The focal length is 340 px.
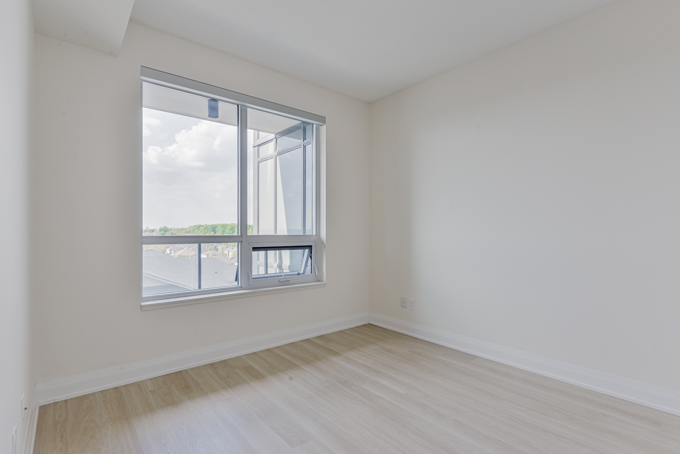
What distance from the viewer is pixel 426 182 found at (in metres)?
3.62

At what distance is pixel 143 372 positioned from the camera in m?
2.60

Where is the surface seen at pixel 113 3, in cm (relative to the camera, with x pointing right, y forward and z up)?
(-131, 198, 128)

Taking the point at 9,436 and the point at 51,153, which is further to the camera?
the point at 51,153

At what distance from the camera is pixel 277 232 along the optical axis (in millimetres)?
3549

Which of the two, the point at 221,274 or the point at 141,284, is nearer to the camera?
the point at 141,284

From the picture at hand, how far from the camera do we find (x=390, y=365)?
2.88m

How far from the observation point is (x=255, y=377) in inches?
104

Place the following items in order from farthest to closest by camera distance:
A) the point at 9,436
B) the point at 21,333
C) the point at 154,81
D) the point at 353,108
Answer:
1. the point at 353,108
2. the point at 154,81
3. the point at 21,333
4. the point at 9,436

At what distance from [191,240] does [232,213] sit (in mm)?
458

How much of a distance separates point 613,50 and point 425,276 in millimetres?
2370

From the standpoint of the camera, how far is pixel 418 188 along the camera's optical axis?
3705 mm

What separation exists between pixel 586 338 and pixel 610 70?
1.92 metres

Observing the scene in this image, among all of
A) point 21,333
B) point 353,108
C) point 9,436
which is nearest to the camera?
point 9,436

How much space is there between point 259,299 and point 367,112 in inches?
103

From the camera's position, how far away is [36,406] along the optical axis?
84.4 inches

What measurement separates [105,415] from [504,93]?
12.5 ft

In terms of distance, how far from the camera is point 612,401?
228 centimetres

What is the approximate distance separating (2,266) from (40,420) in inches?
57.0

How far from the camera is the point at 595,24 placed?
248 centimetres

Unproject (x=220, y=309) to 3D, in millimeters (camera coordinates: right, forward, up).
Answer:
(-1049, 3006, -721)

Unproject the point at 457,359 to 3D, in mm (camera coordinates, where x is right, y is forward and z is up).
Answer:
(1038, 3033, -1169)

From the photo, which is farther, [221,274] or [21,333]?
[221,274]
